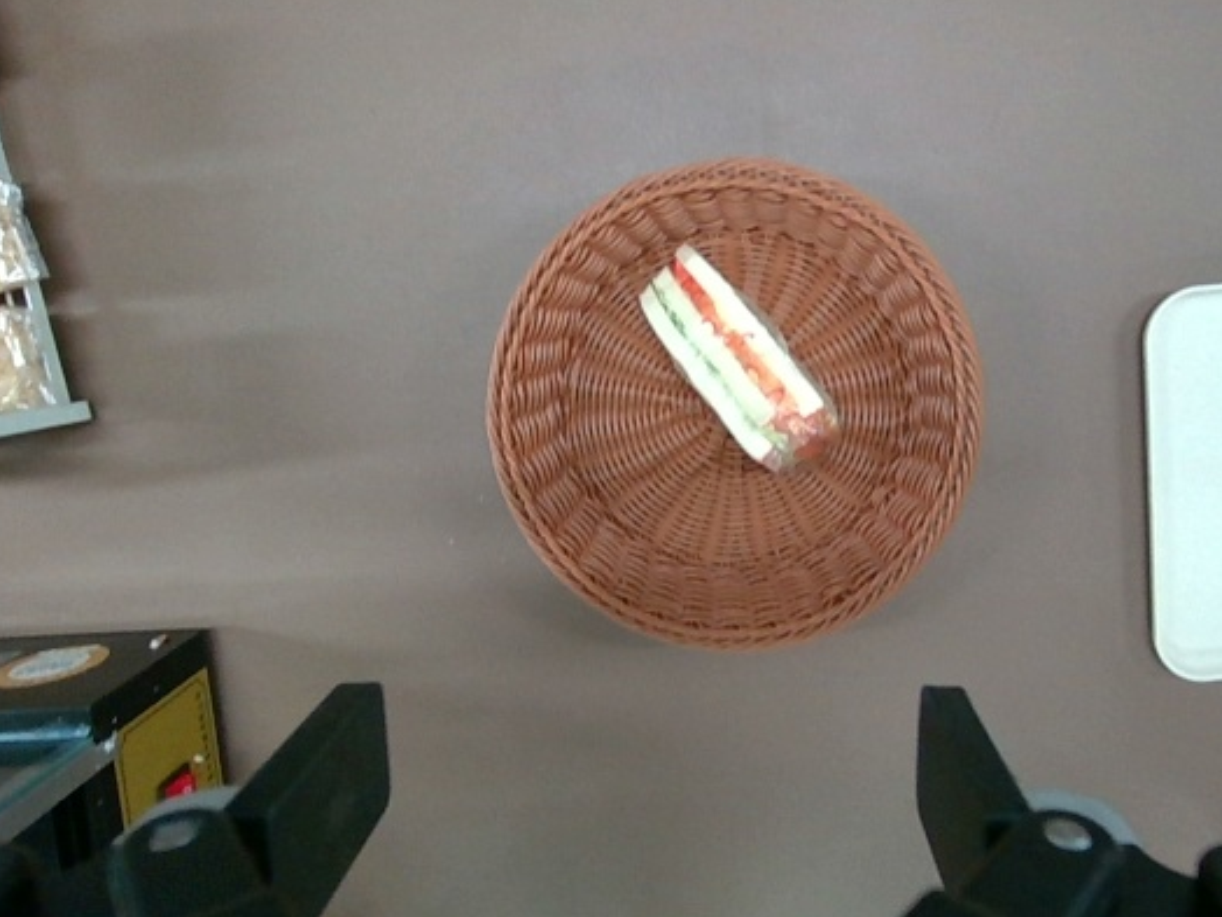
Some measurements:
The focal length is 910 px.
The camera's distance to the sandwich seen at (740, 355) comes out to 19.1 inches.
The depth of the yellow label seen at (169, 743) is 21.8 inches.
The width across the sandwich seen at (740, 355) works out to 2.1 inches.
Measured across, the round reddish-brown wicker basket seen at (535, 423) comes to 11.4 inches.
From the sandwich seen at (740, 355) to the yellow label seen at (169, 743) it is 16.8 inches.
